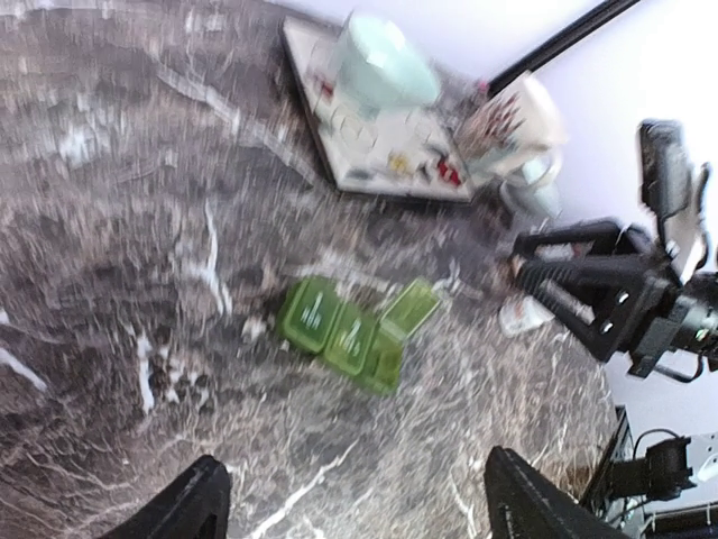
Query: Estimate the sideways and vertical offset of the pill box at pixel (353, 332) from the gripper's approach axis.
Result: 1 millimeter left and 42 millimeters down.
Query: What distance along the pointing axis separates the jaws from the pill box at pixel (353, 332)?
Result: About 136 millimeters.
